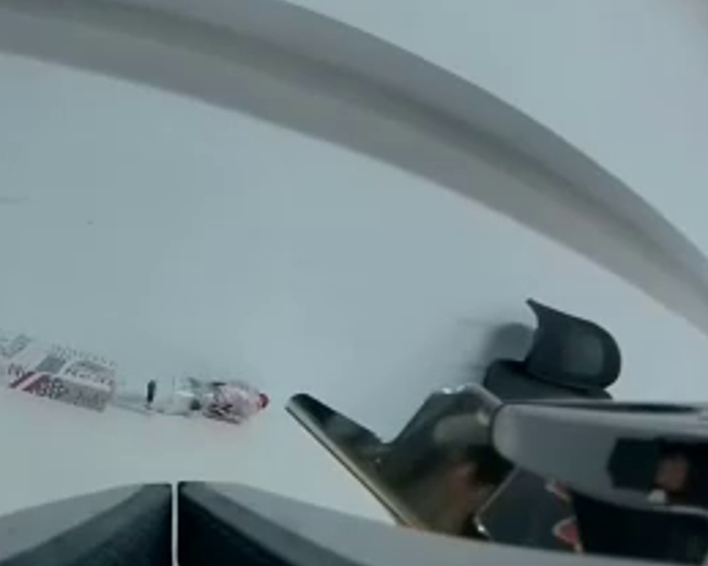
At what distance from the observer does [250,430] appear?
0.71 m

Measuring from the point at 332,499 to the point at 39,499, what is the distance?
1.306 ft

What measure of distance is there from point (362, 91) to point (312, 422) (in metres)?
0.79

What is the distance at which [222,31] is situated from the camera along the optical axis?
711mm

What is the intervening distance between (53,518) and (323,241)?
795mm

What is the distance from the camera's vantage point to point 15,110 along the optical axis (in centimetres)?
54.3

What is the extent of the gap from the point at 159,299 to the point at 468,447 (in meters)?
0.64

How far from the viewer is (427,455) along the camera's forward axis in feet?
0.72

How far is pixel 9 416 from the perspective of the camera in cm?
38.7

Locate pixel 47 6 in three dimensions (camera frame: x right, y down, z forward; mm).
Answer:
(-534, -559, 549)

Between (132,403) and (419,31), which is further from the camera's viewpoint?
(419,31)

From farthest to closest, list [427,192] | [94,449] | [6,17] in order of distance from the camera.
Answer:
1. [427,192]
2. [6,17]
3. [94,449]

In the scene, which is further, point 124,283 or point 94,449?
point 124,283

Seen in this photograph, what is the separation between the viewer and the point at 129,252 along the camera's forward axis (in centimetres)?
67.3

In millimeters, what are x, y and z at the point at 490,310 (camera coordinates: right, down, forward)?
(330, 65, 1066)

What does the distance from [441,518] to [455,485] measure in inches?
0.72

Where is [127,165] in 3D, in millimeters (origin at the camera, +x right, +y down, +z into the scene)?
(-398, -223, 655)

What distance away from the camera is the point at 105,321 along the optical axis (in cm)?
66.2

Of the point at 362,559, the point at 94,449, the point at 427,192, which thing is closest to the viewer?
the point at 362,559

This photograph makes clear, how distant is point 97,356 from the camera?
65.4cm

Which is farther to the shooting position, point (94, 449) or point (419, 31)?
point (419, 31)

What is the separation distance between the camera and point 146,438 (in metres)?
0.52

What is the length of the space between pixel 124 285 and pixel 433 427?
2.114 feet
